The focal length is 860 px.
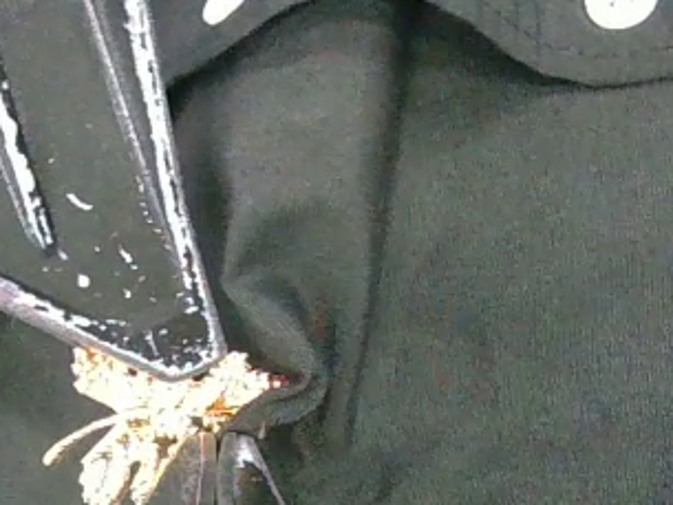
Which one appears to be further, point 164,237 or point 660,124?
point 660,124

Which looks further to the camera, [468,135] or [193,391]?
[468,135]

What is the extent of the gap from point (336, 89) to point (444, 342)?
0.165 feet

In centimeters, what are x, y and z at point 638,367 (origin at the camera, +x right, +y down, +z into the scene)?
(5.0, 1.9, 15.0)

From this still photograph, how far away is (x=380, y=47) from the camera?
0.516ft

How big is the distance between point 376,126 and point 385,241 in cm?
2.4

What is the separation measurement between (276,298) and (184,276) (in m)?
0.02

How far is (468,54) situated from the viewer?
0.569ft

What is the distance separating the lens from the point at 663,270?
152 millimetres

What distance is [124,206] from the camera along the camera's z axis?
128 millimetres

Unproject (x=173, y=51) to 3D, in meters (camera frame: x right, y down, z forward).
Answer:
(-0.033, -0.040, 0.175)

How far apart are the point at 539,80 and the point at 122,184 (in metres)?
0.08

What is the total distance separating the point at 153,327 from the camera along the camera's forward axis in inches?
5.21

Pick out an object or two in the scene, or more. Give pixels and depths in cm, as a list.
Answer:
- little gold brooch (135,424): 14.0 cm

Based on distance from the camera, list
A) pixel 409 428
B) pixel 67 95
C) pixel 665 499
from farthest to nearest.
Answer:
pixel 409 428, pixel 665 499, pixel 67 95

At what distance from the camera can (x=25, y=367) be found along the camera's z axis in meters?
0.18

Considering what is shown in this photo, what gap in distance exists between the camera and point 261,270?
5.84 inches

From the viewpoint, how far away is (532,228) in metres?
0.16
